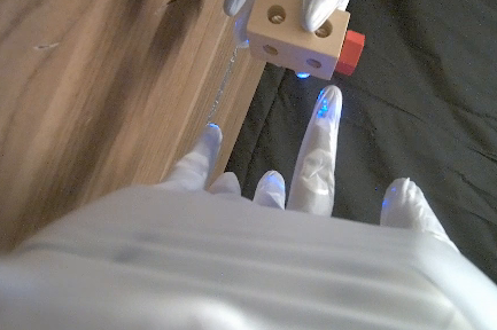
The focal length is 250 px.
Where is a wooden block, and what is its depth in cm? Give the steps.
Pixel: (300, 50)
Opposite edges: (249, 20), (341, 47)
Size in the image = √((341 − 249)² + (47 − 20)²) = 96 px
Physical size ≈ 6.0 cm
Depth = focal length × physical size / size in the image = 250 × 6.0 / 96 = 15.6 cm
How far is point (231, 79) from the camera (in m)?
0.44
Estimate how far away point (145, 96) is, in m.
0.23
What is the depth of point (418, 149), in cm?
70.4
